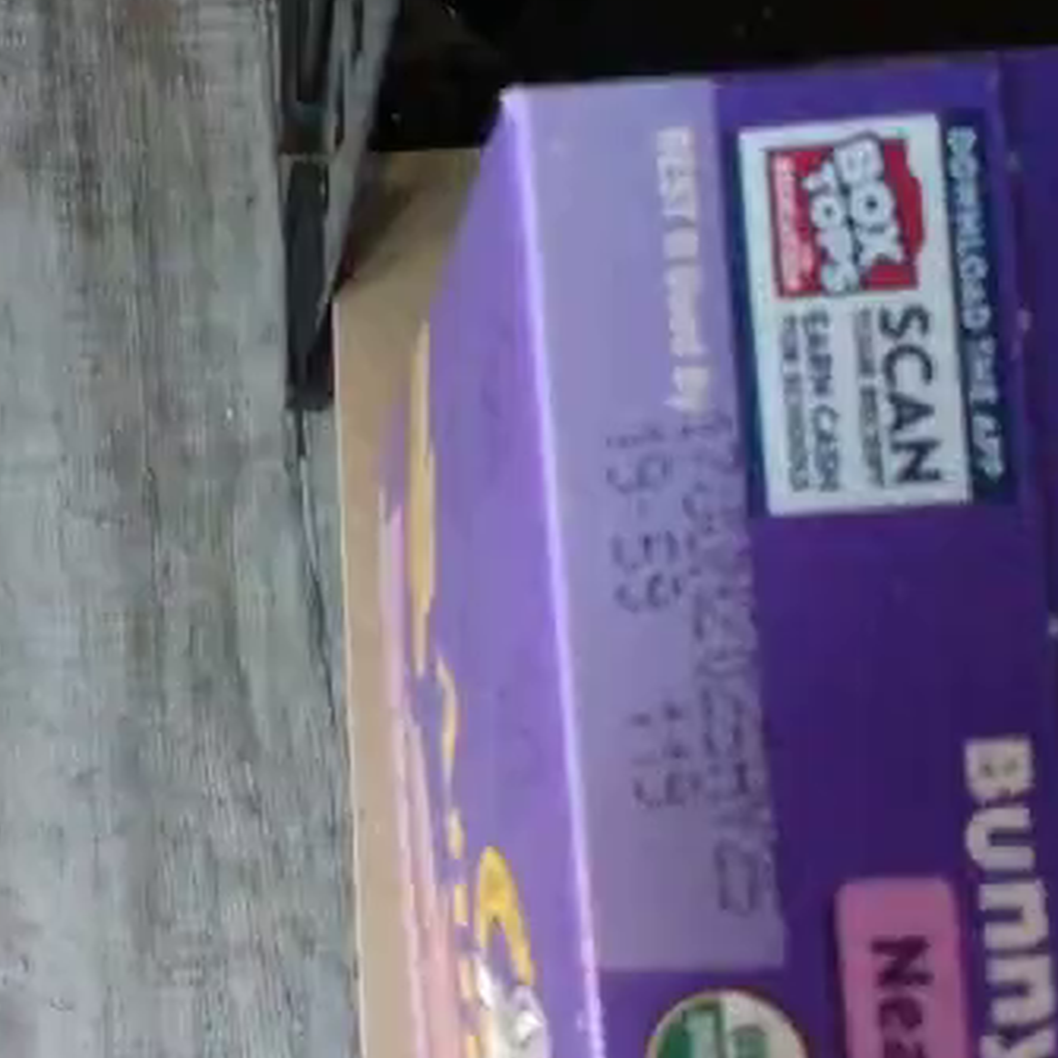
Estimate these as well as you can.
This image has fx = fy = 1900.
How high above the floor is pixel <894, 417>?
10.9 in
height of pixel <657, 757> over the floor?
10.8 in
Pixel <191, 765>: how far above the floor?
0.0 in
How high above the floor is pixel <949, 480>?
10.9 in
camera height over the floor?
15.5 in
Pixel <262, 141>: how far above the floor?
0.0 in
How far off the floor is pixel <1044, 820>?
10.9 in
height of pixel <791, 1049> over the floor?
10.8 in
